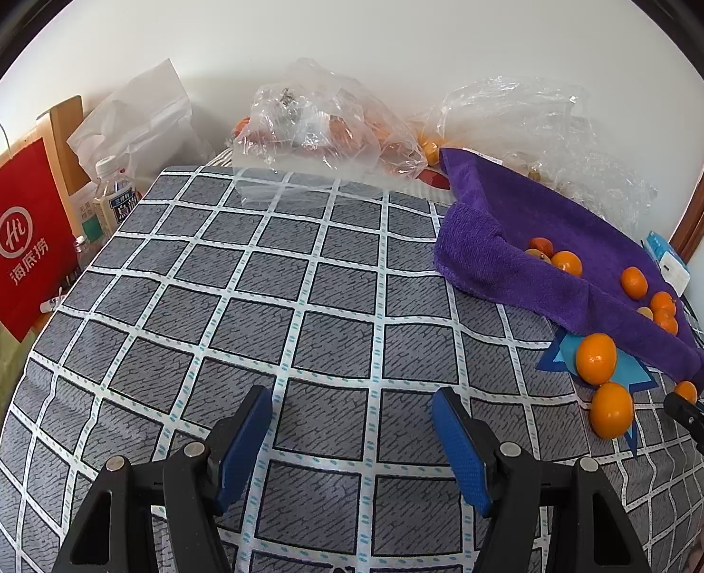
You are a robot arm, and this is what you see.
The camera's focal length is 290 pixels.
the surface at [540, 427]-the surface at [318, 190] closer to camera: the surface at [540, 427]
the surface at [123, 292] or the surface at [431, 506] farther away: the surface at [123, 292]
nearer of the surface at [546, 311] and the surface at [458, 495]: the surface at [458, 495]
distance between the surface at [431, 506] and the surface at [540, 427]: 0.08 m
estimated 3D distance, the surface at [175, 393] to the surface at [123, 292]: 0.08 m
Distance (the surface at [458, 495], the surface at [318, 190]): 0.23 m
